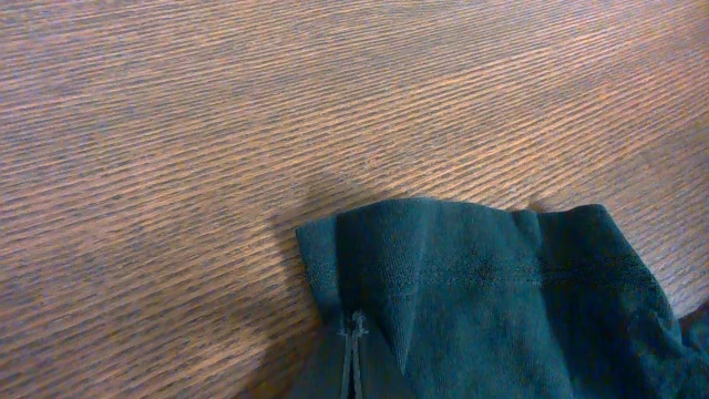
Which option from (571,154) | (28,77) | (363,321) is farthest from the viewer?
(571,154)

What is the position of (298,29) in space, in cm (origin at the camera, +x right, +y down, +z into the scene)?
(-2.1, -6.4, 13.3)

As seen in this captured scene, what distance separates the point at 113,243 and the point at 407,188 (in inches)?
3.52

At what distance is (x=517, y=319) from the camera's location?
0.114 meters

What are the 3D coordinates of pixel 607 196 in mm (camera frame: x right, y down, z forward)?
(105, -2, 148)

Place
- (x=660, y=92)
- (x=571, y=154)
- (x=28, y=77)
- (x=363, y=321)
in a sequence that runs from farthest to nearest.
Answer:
(x=660, y=92) → (x=571, y=154) → (x=28, y=77) → (x=363, y=321)

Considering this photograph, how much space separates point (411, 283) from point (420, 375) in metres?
0.027

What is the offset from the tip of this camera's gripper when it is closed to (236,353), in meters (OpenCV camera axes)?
(-0.031, 0.007, 0.001)

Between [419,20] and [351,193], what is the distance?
0.277 ft

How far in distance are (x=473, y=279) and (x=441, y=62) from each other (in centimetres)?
8.8

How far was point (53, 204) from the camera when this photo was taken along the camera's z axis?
9.5cm

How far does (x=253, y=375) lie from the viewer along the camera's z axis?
0.314 ft

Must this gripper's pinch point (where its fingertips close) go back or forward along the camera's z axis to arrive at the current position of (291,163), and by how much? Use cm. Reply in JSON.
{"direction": "forward", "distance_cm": 2.1}

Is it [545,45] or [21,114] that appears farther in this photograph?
[545,45]

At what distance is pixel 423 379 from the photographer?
4.08 inches

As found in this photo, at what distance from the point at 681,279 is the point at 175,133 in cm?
19.9

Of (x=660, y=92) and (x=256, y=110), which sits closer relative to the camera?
(x=256, y=110)

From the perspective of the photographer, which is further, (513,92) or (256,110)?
(513,92)

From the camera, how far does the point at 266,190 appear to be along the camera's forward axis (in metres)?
0.112

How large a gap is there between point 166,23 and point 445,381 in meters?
0.145

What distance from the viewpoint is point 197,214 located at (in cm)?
10.4

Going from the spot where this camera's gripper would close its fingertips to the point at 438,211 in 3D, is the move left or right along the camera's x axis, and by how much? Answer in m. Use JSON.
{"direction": "right", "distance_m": 0.027}

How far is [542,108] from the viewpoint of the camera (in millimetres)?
154

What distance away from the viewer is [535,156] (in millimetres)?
145

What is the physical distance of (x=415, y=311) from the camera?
0.108 metres

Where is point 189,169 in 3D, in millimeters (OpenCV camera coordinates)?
(-50, -9, 108)

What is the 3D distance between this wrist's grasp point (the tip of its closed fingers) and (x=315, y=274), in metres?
0.019
